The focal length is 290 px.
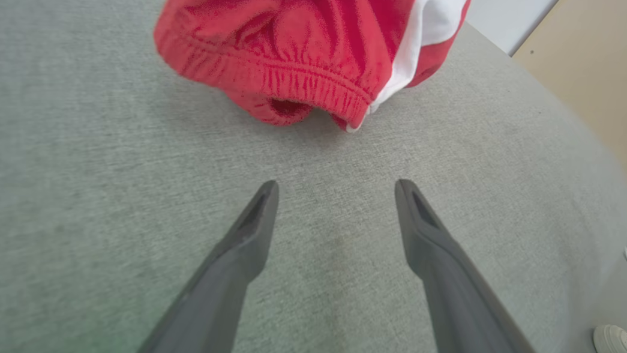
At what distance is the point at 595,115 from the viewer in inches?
37.30

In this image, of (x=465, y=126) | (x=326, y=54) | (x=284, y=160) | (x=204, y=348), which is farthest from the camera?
(x=465, y=126)

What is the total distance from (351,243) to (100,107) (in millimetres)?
122

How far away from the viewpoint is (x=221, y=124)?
0.462 ft

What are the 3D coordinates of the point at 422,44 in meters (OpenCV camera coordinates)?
(0.055, -0.067, 0.144)

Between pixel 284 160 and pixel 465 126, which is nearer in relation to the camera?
pixel 284 160

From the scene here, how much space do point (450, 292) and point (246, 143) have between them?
107 millimetres

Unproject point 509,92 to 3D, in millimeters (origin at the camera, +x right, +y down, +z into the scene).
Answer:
(235, -102, 330)

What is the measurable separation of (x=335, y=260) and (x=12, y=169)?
4.78 inches

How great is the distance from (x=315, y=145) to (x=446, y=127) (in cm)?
12.2

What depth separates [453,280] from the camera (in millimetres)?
69

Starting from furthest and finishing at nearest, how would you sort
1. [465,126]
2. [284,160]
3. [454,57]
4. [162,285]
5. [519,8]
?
1. [519,8]
2. [454,57]
3. [465,126]
4. [284,160]
5. [162,285]

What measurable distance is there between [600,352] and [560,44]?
1006mm

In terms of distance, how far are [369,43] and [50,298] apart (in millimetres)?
145

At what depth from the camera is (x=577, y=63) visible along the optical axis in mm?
951

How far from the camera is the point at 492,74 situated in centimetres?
34.5

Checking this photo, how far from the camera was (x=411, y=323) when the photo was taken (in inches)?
5.03

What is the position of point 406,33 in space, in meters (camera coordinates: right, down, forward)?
(0.043, -0.067, 0.133)

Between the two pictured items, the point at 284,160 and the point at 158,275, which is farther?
the point at 284,160

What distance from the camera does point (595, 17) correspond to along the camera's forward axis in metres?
0.878

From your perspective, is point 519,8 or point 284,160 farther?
point 519,8

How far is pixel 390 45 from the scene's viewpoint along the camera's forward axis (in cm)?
13.6

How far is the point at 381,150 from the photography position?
0.175 m
